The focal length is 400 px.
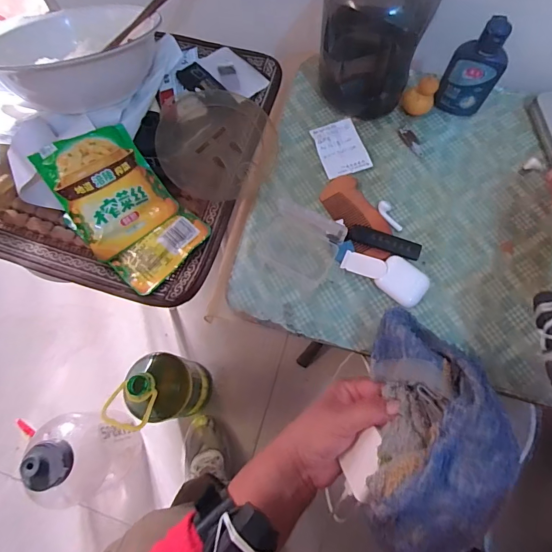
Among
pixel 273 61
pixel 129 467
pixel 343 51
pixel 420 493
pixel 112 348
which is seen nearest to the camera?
pixel 420 493

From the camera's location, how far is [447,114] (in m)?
0.502

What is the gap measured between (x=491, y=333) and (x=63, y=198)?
1.582 feet

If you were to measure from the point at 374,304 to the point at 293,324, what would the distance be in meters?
0.092

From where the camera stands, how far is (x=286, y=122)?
50.8cm

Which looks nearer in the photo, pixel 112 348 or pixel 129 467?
pixel 129 467

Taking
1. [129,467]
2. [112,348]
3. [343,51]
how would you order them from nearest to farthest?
[343,51] < [129,467] < [112,348]

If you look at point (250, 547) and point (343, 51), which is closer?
point (250, 547)

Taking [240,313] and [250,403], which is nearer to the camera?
[240,313]

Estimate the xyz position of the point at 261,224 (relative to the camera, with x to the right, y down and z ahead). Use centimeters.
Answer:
(-1.8, -6.5, 47.4)

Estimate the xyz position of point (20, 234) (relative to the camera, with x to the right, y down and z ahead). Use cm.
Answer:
(-30.6, -5.3, 46.9)

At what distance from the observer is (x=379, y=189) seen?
0.478 m

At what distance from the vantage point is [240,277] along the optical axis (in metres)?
0.457

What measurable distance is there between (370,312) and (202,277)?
0.622 ft

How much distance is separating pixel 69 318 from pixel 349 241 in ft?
2.872

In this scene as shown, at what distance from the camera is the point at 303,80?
1.770 ft

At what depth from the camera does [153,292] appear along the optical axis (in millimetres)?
435

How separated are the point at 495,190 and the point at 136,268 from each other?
1.432 feet

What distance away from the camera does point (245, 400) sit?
88.5 cm

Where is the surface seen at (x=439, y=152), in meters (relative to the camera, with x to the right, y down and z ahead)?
(0.209, -0.160, 0.491)

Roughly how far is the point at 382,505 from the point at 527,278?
0.298m

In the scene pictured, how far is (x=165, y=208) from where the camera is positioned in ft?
1.501

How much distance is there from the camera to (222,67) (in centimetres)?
51.6
